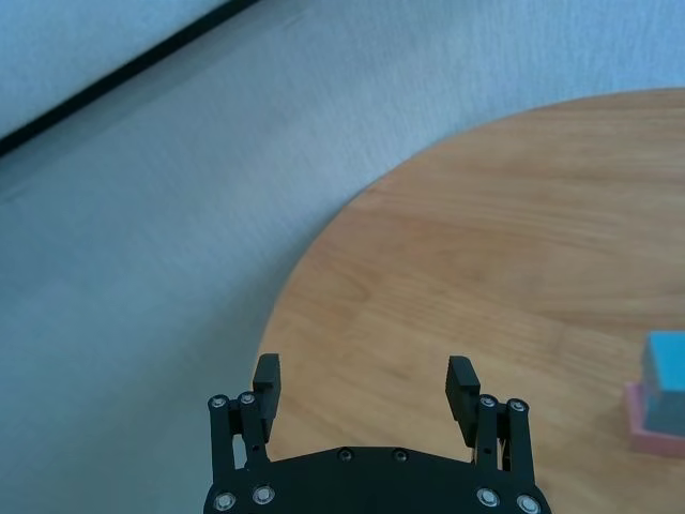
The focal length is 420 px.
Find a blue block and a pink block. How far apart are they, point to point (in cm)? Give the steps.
Blue block: at (665, 350), depth ~ 21.8 cm
Pink block: at (645, 441), depth ~ 23.5 cm
Offset across the image ~ 5.5 cm
Depth offset = 23.5 - 21.8 = 1.7 cm
Distance = sqrt(offset across the image**2 + depth offset**2) = sqrt(5.5**2 + 1.7**2) = 5.8 cm
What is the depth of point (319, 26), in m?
0.40
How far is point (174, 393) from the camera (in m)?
0.58
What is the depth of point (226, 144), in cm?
42.9
